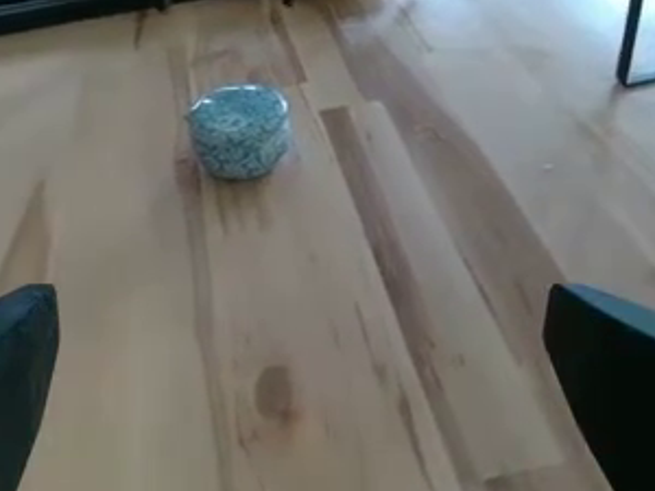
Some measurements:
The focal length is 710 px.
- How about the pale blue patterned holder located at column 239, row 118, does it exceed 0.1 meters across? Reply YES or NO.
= NO
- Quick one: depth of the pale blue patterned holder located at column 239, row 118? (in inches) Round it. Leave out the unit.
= 17
